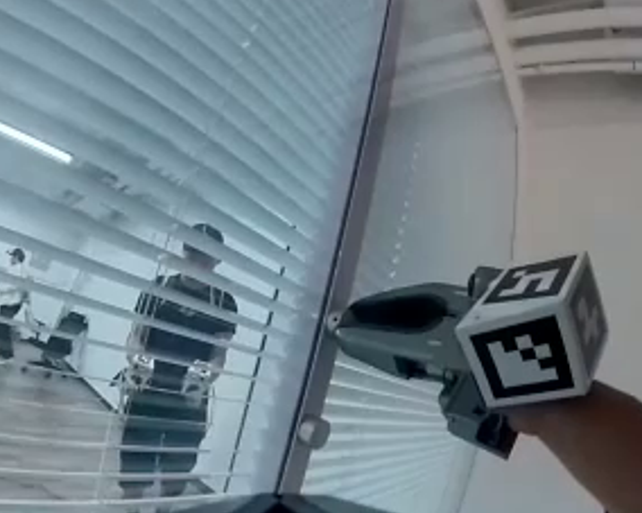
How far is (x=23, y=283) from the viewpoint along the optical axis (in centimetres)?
15.4

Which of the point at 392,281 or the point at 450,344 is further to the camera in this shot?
the point at 392,281

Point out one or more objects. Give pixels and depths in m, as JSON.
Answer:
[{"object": "small round fitting", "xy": [315, 430], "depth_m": 0.298}]

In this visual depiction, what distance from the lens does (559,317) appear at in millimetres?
162

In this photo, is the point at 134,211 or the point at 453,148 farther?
the point at 453,148

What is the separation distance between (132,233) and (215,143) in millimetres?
103

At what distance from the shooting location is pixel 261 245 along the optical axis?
0.30m

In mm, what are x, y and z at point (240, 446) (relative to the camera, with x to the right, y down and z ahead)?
(-70, 169, 268)

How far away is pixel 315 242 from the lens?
355 mm

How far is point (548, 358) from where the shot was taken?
171 mm

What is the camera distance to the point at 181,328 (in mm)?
236

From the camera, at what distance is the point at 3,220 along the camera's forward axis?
14.7 centimetres

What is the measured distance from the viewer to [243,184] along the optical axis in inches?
11.31

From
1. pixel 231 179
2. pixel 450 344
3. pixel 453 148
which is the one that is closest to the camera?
pixel 450 344

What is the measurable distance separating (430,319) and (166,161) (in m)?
0.25

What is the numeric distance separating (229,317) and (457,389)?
191 millimetres

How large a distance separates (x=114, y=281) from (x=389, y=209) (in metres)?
0.38

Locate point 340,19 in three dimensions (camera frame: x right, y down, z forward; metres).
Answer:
(0.031, -0.304, 0.410)
